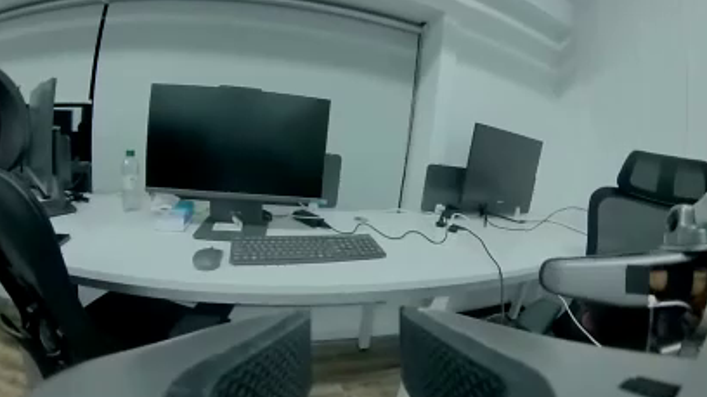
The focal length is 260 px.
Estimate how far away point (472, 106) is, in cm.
127.1
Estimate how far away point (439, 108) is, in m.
1.224
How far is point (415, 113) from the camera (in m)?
1.397
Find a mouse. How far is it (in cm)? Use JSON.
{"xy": [208, 259], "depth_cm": 54.7}
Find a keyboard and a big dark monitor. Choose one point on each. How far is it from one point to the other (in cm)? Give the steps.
Keyboard: pixel (250, 250), depth ≈ 63.2 cm
Big dark monitor: pixel (501, 174), depth ≈ 117.9 cm
Offset in the image plane ≈ 102.5 cm
Depth offset = 117.9 - 63.2 = 54.7 cm
Distance = sqrt(offset in the image plane^2 + depth offset^2) = sqrt(102.5^2 + 54.7^2) = 116.2 cm
